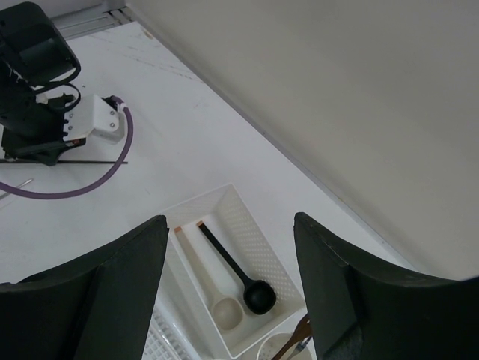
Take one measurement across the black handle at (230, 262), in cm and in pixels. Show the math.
Actual size ≈ 12.5 cm
Edges: (198, 224), (249, 283)
Size in pixels = √((249 - 198)² + (283 - 224)²) = 78 px
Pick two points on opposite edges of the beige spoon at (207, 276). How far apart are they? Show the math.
Actual size ≈ 17.3 cm
Edges: (179, 227), (235, 326)
Size in pixels = √((235 - 179)² + (326 - 227)²) = 114 px
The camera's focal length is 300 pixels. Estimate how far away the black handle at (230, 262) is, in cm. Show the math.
Distance from the camera = focal length · actual size / size in pixels = 300 · 12.5 / 78 = 48.1 cm
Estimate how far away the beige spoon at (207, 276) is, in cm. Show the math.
Distance from the camera = focal length · actual size / size in pixels = 300 · 17.3 / 114 = 45.5 cm
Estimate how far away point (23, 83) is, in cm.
32.8
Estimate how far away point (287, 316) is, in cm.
37.3
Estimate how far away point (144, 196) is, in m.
0.500
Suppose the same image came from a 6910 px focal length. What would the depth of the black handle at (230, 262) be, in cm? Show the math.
Distance from the camera = focal length · actual size / size in pixels = 6910 · 12.5 / 78 = 1107.4 cm
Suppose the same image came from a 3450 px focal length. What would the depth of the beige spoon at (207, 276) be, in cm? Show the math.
Distance from the camera = focal length · actual size / size in pixels = 3450 · 17.3 / 114 = 523.6 cm
